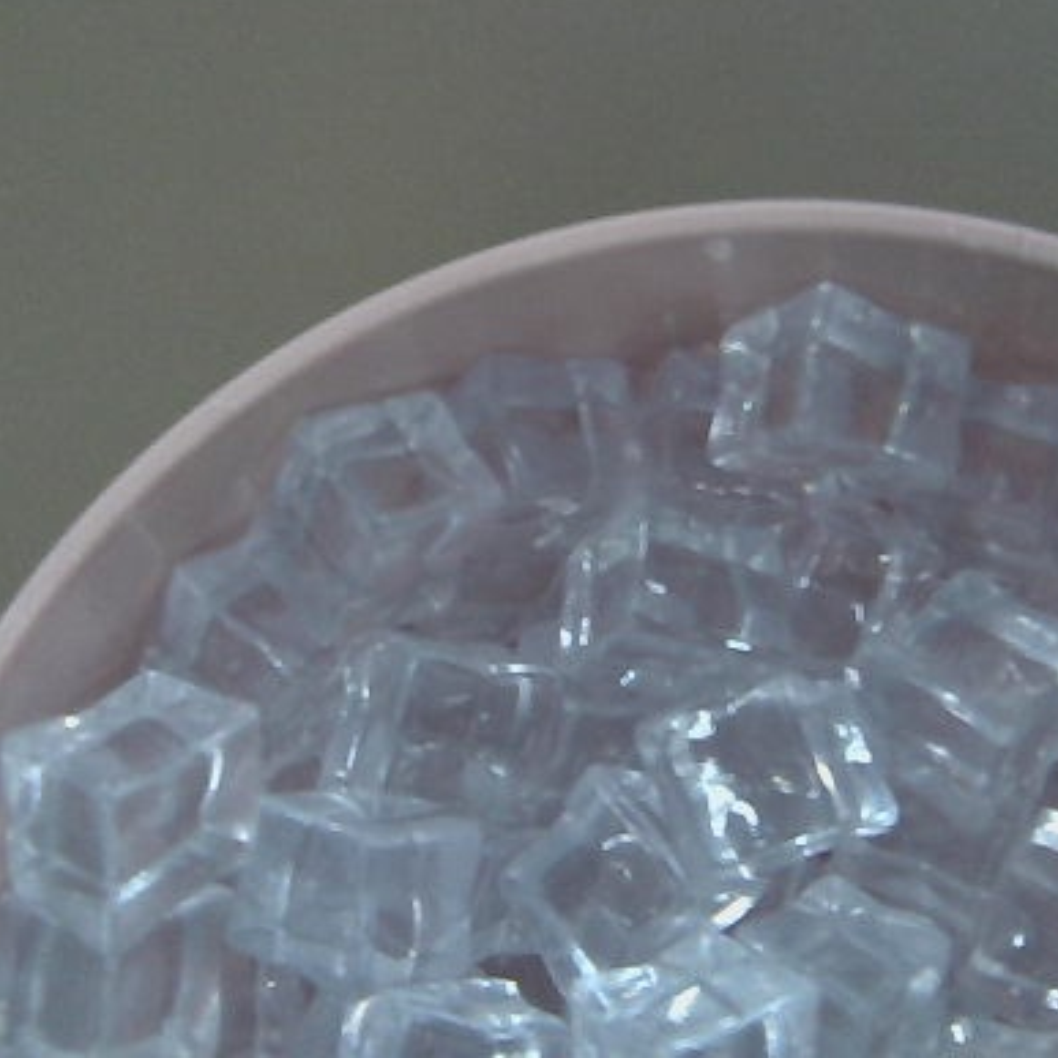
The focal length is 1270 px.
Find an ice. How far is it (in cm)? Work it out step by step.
Location: (129, 791)
Edge pixels: (92, 708), (179, 899)
Apparent size = √((179 - 92)² + (899 - 708)²) = 210 px
Real size ≈ 2.6 cm
Distance = focal length · real size / apparent size = 1270 · 2.6 / 210 = 15.7 cm
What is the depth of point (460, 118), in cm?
24.3
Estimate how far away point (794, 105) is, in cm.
23.8
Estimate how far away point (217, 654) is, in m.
0.16
